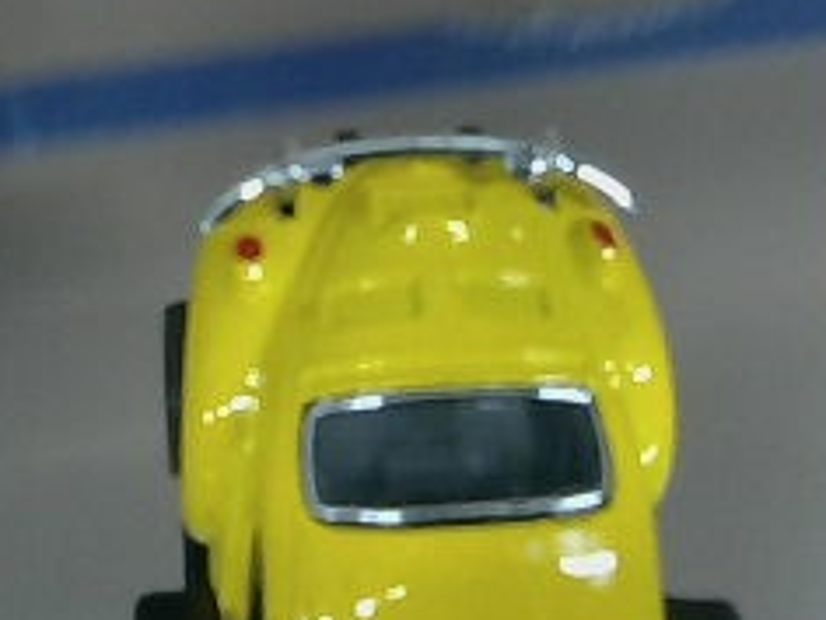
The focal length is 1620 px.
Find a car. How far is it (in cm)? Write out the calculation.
Location: (421, 380)
Endpoints: (190, 541), (656, 541)
Size in the image = 656 − 190 = 466 px
True size ≈ 4.2 cm
Depth = focal length × true size ÷ size in the image = 1620 × 4.2 ÷ 466 = 14.6 cm
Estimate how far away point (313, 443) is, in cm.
13.7
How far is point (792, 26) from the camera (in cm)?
21.8
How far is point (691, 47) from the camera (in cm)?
21.6
